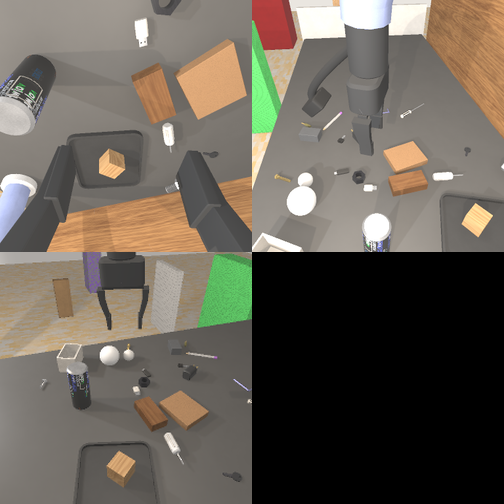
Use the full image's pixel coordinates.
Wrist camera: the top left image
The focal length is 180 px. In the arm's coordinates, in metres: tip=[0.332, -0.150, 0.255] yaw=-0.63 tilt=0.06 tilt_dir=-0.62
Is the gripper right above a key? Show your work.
Key: at (211, 154)
Where the gripper would land: (113, 45)
Gap right in the picture ≈ 0.251 m
Gap up in the picture ≈ -0.243 m
Picture right, in the arm's axes = (cos(yaw), sin(yaw)) = (cos(-0.63), sin(-0.63)) = (0.808, -0.589)
Picture up, in the arm's axes = (-sin(yaw), cos(yaw)) = (0.589, 0.808)
Move = gap right * picture right + gap up * picture up = 0.251 * (0.808, -0.589) + (-0.243) * (0.589, 0.808) = (0.060, -0.344) m
New position = tip + move = (0.332, -0.150) + (0.060, -0.344) = (0.392, -0.494) m
Length of the move = sqrt(0.060^2 + (-0.344)^2) = 0.349 m
Lined up (within 0.02 m)? 0.349 >= 0.02, so no
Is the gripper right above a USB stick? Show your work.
USB stick: at (141, 31)
Where the gripper would land: (113, 45)
Gap right in the picture ≈ 0.039 m
Gap up in the picture ≈ 0.021 m
Picture right, in the arm's axes = (cos(yaw), sin(yaw)) = (cos(-0.63), sin(-0.63)) = (0.808, -0.589)
Picture up, in the arm's axes = (-sin(yaw), cos(yaw)) = (0.589, 0.808)
Move = gap right * picture right + gap up * picture up = 0.039 * (0.808, -0.589) + 0.021 * (0.589, 0.808) = (0.044, -0.006) m
New position = tip + move = (0.332, -0.150) + (0.044, -0.006) = (0.376, -0.156) m
Length of the move = sqrt(0.044^2 + (-0.006)^2) = 0.044 m
Lined up (within 0.02 m)? 0.044 >= 0.02, so no
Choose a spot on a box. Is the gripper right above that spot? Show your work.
Box: at (212, 79)
Where the gripper would land: (113, 45)
Gap right in the picture ≈ 0.162 m
Gap up in the picture ≈ -0.043 m
Picture right, in the arm's axes = (cos(yaw), sin(yaw)) = (cos(-0.63), sin(-0.63)) = (0.808, -0.589)
Picture up, in the arm's axes = (-sin(yaw), cos(yaw)) = (0.589, 0.808)
Move = gap right * picture right + gap up * picture up = 0.162 * (0.808, -0.589) + (-0.043) * (0.589, 0.808) = (0.106, -0.130) m
New position = tip + move = (0.332, -0.150) + (0.106, -0.130) = (0.438, -0.280) m
Length of the move = sqrt(0.106^2 + (-0.130)^2) = 0.168 m
Lined up (within 0.02 m)? 0.168 >= 0.02, so no
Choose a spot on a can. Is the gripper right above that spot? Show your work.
Can: at (21, 97)
Where the gripper would land: (113, 45)
Gap right in the picture ≈ -0.102 m
Gap up in the picture ≈ -0.019 m
Picture right, in the arm's axes = (cos(yaw), sin(yaw)) = (cos(-0.63), sin(-0.63)) = (0.808, -0.589)
Picture up, in the arm's axes = (-sin(yaw), cos(yaw)) = (0.589, 0.808)
Move = gap right * picture right + gap up * picture up = -0.102 * (0.808, -0.589) + (-0.019) * (0.589, 0.808) = (-0.094, 0.045) m
New position = tip + move = (0.332, -0.150) + (-0.094, 0.045) = (0.238, -0.105) m
Length of the move = sqrt((-0.094)^2 + 0.045^2) = 0.104 m
Lined up (within 0.02 m)? 0.104 >= 0.02, so no
